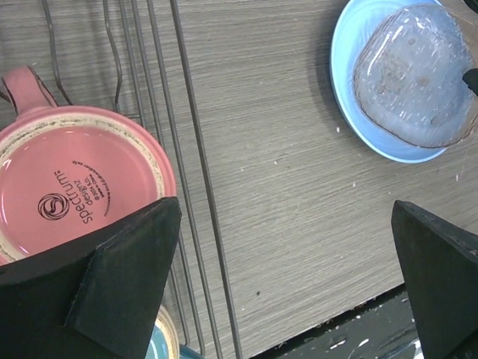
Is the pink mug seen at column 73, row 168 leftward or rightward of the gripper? left
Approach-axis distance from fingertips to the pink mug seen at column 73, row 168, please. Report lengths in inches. 0.9
